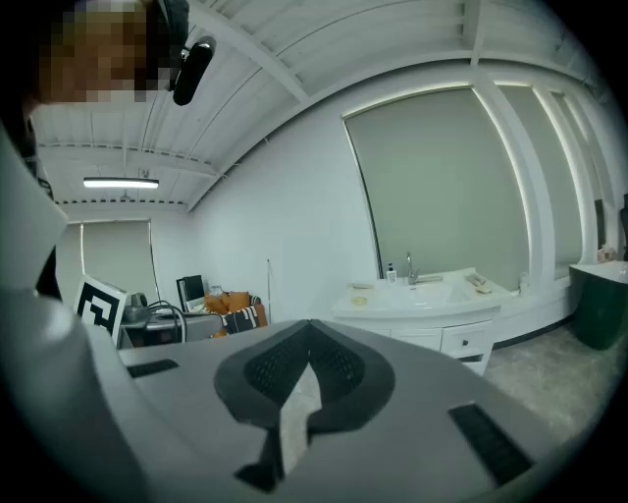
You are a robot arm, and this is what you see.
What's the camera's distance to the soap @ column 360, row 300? Approximately 0.94 m.
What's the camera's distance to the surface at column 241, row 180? Approximately 1.97 m.
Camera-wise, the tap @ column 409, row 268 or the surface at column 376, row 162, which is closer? The tap @ column 409, row 268.
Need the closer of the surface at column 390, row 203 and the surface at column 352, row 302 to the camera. The surface at column 352, row 302.
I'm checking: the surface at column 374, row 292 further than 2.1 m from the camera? Nope.
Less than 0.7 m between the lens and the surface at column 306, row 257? Nope.
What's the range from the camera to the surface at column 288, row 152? Approximately 1.51 m.
